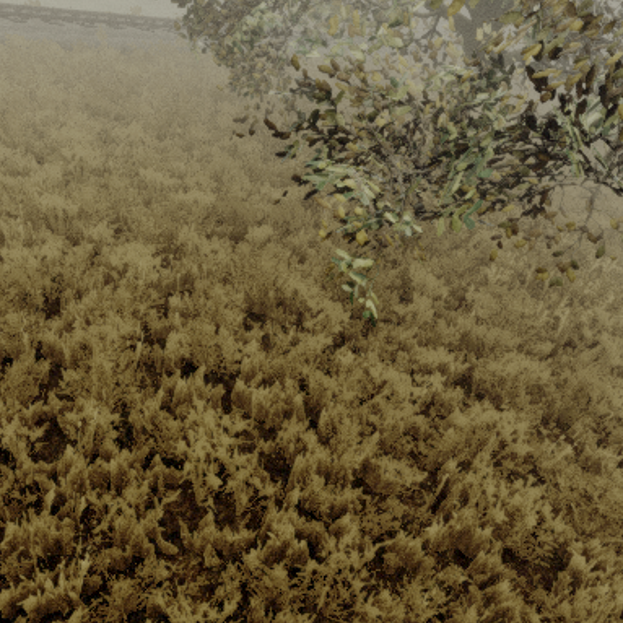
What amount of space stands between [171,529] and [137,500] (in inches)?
18.1

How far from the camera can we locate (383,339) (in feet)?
20.2

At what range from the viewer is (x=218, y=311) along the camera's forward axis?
5.79 meters

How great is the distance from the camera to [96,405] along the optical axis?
4342 mm

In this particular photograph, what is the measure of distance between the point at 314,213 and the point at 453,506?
6.11 metres

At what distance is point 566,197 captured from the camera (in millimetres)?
12256

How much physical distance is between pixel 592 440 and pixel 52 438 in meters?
5.20

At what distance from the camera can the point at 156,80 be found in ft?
46.3

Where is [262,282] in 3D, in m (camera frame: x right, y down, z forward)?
(-0.62, -0.34, 6.31)

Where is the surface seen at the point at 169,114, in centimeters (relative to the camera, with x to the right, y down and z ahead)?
(-305, -415, 1102)

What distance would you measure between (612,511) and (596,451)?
1.20 m

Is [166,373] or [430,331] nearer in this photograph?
[166,373]

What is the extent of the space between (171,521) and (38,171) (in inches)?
250

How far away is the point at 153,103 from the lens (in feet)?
41.3

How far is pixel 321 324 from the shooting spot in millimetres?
6428

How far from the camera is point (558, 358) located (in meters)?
7.01

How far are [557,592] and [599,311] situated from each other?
436cm

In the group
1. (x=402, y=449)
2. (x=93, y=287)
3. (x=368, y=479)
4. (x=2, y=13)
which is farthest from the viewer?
(x=2, y=13)

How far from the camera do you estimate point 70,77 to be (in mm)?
13003

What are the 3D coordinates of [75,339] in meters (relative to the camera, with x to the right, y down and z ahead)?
(-2.27, 0.27, 4.78)

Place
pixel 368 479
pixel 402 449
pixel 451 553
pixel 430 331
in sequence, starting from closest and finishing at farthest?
pixel 451 553 < pixel 368 479 < pixel 402 449 < pixel 430 331

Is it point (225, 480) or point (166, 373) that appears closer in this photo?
point (225, 480)

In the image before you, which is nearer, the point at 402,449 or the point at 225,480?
the point at 225,480
